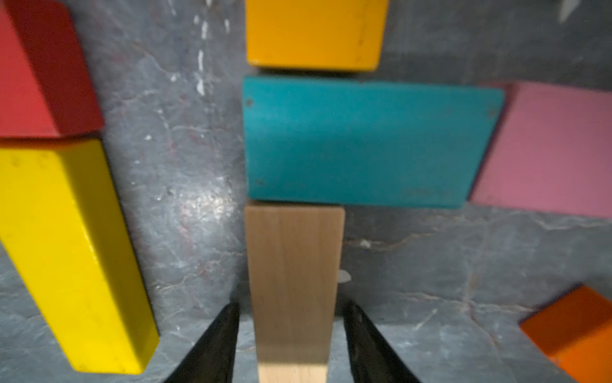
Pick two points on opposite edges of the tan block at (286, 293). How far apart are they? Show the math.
Actual span ≈ 3.0 cm
Edge pixels: (250, 291), (336, 296)
Span in pixels = √((336 - 250)² + (296 - 291)²) = 86 px
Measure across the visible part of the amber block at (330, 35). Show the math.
Actual span ≈ 2.9 cm
Edge pixels: (246, 35), (383, 35)
Span in pixels = 383 - 246 = 137 px
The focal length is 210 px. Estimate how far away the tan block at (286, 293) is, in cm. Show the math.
Distance from the camera = focal length · actual span / span in pixels = 210 · 3.0 / 86 = 7.3 cm
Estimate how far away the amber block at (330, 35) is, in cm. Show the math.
Distance from the camera = focal length · actual span / span in pixels = 210 · 2.9 / 137 = 4.4 cm
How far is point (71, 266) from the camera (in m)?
0.070
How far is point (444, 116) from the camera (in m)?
0.051
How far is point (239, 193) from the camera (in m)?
0.075
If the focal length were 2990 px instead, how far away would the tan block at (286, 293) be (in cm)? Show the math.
Distance from the camera = focal length · actual span / span in pixels = 2990 · 3.0 / 86 = 104.3 cm
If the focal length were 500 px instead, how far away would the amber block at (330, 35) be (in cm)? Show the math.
Distance from the camera = focal length · actual span / span in pixels = 500 · 2.9 / 137 = 10.6 cm
